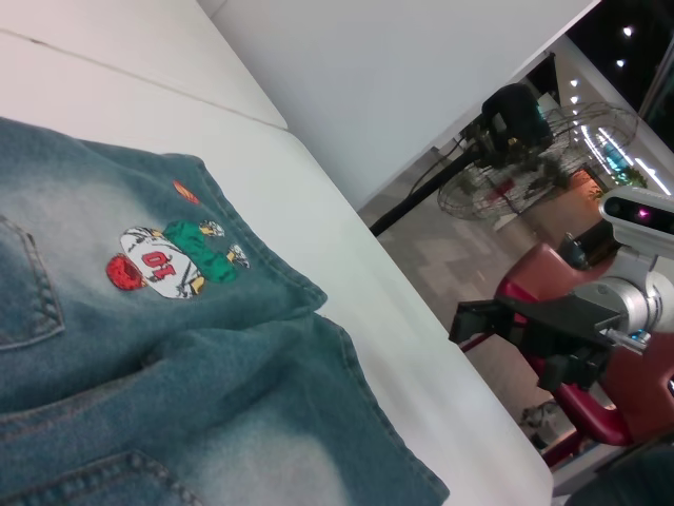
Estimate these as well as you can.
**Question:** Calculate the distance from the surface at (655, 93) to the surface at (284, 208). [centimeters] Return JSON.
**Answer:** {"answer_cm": 435.5}

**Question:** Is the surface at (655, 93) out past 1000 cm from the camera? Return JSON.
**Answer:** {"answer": false}

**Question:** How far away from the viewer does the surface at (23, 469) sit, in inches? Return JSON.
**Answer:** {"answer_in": 9.2}

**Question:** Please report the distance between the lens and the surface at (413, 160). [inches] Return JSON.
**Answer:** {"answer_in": 36.5}

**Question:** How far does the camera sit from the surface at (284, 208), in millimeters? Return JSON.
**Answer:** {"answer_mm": 692}

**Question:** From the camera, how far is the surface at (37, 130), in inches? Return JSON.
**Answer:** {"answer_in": 15.4}

